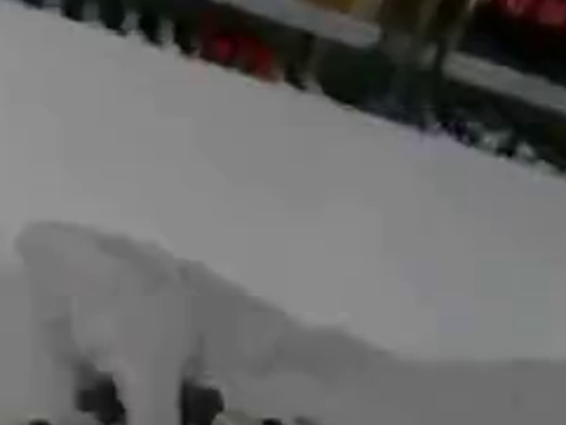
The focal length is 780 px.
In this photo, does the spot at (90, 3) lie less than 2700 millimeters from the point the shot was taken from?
Yes
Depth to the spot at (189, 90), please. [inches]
21
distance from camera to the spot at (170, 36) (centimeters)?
142
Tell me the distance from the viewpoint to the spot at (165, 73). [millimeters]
545
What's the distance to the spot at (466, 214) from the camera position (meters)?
0.55
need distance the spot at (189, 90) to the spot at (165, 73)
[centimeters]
3
